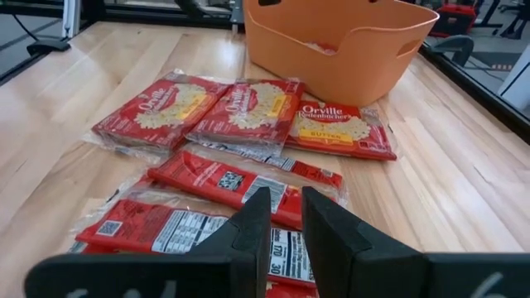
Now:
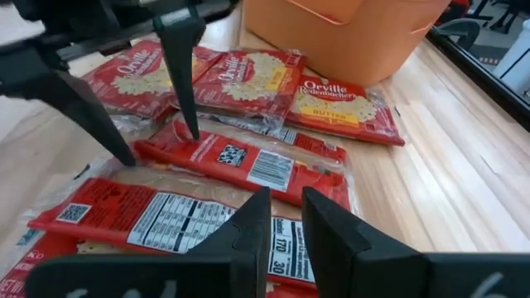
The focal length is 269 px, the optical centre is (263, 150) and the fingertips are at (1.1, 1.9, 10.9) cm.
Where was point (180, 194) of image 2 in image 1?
[193, 211]
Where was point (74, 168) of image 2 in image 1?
[106, 193]
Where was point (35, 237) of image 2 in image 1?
[80, 248]
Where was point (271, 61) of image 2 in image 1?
[272, 90]
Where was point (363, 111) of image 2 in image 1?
[357, 130]
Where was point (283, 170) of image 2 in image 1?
[276, 194]
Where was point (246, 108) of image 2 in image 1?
[250, 135]
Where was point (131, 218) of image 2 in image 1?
[154, 231]
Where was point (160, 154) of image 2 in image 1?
[168, 180]
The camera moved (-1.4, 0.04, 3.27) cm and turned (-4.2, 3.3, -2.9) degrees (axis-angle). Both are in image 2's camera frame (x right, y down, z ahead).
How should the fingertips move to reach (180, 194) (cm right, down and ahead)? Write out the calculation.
Match in image 1: (193, 211)
Lens distortion: small
With the camera's turn undone = (193, 211) rotated by (4.2, -3.3, 2.9) degrees = (175, 187)
Disparity in y = 187 - 194 = -7 px, too small to triangulate
Depth: about 16.2 cm
Right of the camera = (x - centre x) * depth / focal length = (180 - 263) * 16.2 / 269 = -5.0 cm
Down from the camera = (y - centre y) * depth / focal length = (194 - 150) * 16.2 / 269 = 2.6 cm
Offset = (right, down, depth) - fingertips = (-5.0, 2.6, 16.2) - (1.1, 1.9, 10.9) = (-6.1, 0.7, 5.3) cm
Between the fingers? no
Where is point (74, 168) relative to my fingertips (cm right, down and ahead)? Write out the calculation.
Match in image 1: (106, 193)
Lens distortion: small
With the camera's turn undone = (106, 193) rotated by (4.2, -3.3, 2.9) degrees = (84, 166)
Disparity in x = 84 - 74 = 10 px
Pixels from centre = 84 - 263 = -179 px
Depth = (focal length * move right - pixels from centre * move ahead) / disparity = (269 * (-1.4) - (-179) * 3.27) / 10 = (-376.6 - (-585.33)) / 10 = 208.73 / 10 = 20.9 cm
Right of the camera: about -15.0 cm
Down from the camera: about 1.4 cm
Offset = (right, down, depth) - fingertips = (-15.0, 1.4, 20.9) - (1.1, 1.9, 10.9) = (-16.1, -0.5, 10.0) cm
Between the fingers? no
